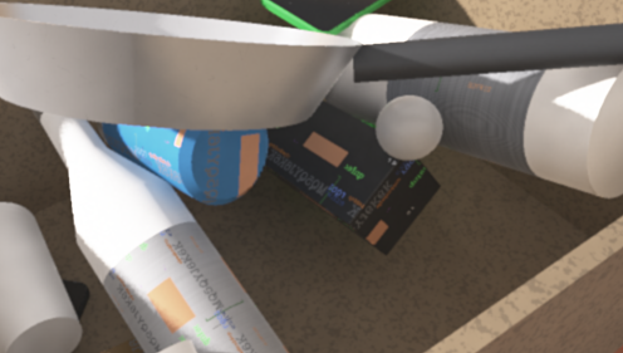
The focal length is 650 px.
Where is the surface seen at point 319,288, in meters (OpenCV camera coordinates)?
(0.006, 0.093, 0.543)

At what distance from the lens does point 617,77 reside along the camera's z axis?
1.250 ft

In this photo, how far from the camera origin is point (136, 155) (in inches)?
17.87

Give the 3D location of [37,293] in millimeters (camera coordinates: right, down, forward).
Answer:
(-189, 81, 429)

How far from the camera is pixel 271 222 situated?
592mm

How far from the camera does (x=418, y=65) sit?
37.3 cm

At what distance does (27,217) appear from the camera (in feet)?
1.59

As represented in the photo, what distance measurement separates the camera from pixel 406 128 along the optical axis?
1.399 ft

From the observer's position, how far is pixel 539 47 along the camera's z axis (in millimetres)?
367

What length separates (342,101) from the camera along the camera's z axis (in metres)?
0.55

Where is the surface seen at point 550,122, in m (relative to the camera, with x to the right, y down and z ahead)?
(0.137, -0.031, 0.400)

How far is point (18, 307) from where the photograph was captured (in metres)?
0.42
